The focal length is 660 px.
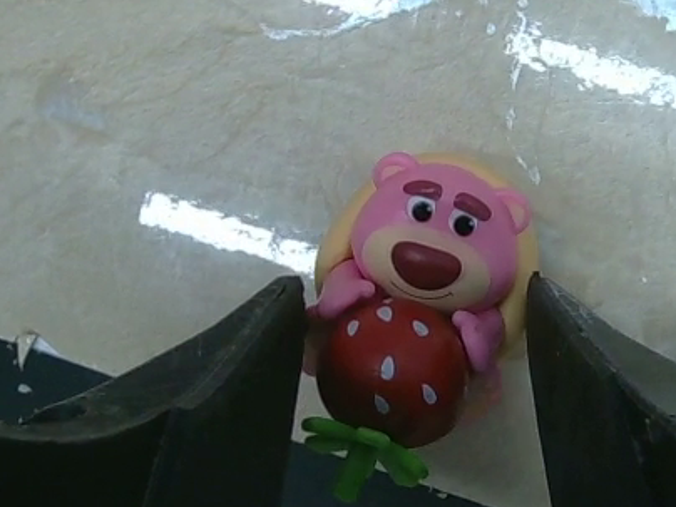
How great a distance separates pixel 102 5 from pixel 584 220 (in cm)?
14.1

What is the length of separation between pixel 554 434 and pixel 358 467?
1.47 inches

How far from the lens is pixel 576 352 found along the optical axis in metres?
0.10

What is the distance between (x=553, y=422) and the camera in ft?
0.39

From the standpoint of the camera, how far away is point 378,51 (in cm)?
16.7

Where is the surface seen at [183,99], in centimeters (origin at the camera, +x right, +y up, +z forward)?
(-4.1, 4.2, 18.1)

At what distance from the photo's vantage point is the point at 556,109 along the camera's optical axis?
158 mm

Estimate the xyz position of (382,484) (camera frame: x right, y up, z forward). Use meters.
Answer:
(0.013, -0.065, 0.190)

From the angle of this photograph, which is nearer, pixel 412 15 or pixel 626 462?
pixel 626 462

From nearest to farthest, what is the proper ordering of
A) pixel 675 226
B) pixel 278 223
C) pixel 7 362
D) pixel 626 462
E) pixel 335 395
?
pixel 626 462 < pixel 335 395 < pixel 675 226 < pixel 278 223 < pixel 7 362

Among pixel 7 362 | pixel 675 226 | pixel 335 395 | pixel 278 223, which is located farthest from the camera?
pixel 7 362

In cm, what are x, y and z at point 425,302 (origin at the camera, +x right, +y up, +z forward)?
(1.8, -1.0, 13.3)

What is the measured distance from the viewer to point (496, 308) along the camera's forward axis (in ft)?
0.45

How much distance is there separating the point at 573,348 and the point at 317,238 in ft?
0.29

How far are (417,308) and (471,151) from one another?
53 millimetres

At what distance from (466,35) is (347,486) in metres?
0.11

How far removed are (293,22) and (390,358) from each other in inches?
3.72

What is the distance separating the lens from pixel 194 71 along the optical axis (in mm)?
179

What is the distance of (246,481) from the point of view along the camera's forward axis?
0.10m

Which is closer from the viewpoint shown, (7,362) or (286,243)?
(286,243)

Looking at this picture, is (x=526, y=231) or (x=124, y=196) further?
(x=124, y=196)

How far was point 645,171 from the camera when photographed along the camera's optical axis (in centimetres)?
15.5

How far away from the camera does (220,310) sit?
18.7 cm
